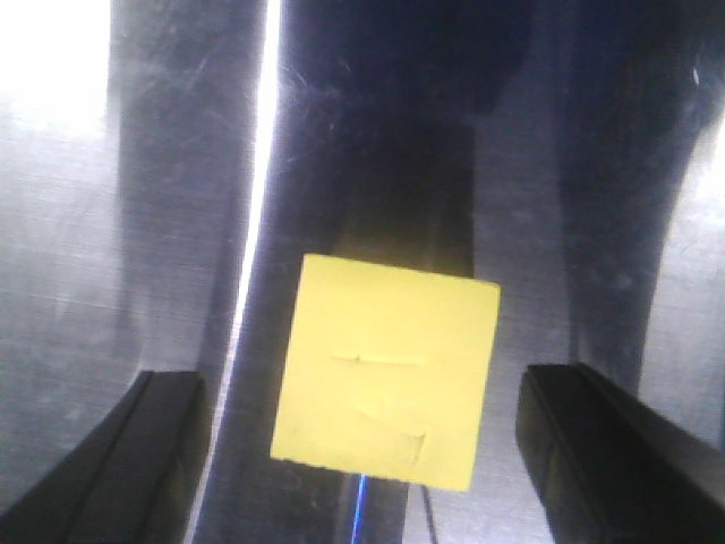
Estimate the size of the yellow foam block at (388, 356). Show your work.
Actual size ~ 5.9 cm
Opposite edges: (369, 474), (403, 270)
Size in the image = sqrt((403 - 369)**2 + (474 - 270)**2) = 207 px
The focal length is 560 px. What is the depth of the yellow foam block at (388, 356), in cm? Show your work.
Distance = focal length * actual size / size in the image = 560 * 5.9 / 207 = 16.0 cm
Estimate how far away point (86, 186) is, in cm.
23.6
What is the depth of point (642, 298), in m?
0.212
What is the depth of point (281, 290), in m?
0.226
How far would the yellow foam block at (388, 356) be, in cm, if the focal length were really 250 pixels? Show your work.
Distance = focal length * actual size / size in the image = 250 * 5.9 / 207 = 7.1 cm
